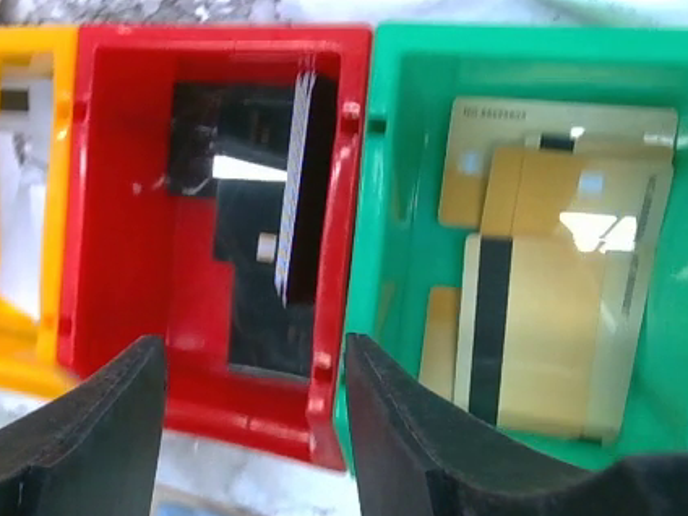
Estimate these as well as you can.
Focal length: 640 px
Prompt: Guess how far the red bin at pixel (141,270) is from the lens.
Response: 30.6 centimeters.

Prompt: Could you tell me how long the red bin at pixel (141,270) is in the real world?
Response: 17.3 centimeters.

